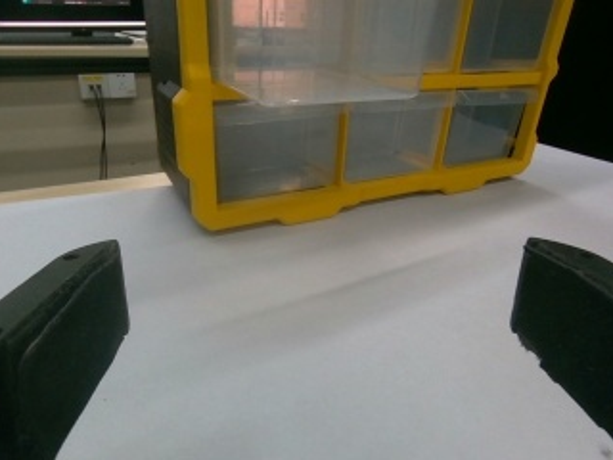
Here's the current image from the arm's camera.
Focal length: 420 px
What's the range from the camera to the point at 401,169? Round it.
It's 42 centimetres away.
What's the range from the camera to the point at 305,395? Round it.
It's 21 centimetres away.
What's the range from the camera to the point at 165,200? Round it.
It's 39 centimetres away.
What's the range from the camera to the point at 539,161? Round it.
It's 58 centimetres away.
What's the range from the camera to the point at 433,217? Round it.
It's 40 centimetres away.
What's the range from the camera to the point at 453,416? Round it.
It's 20 centimetres away.
